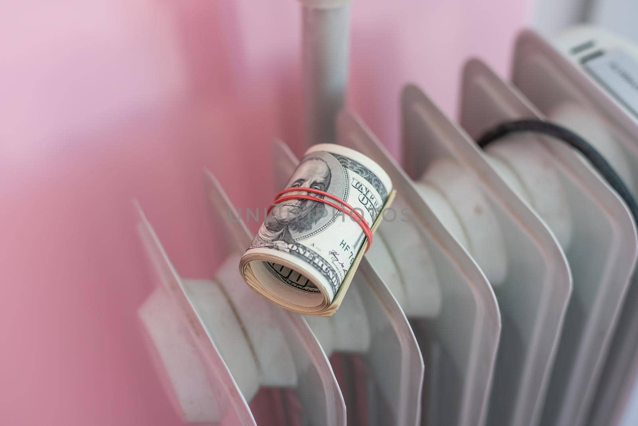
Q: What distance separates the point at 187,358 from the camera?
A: around 43.4 cm
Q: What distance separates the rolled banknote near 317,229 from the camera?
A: around 38.7 cm
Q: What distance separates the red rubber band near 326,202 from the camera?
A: around 39.3 cm
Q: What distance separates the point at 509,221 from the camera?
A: around 46.8 cm
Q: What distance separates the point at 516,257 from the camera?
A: around 47.6 cm
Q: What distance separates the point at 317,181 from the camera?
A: around 40.2 cm
